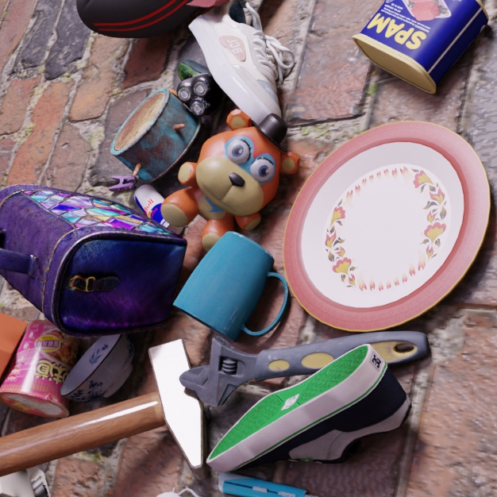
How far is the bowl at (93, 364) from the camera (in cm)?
89.7
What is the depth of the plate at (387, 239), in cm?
74.1
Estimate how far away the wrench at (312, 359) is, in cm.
72.9
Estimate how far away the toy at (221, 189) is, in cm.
84.8
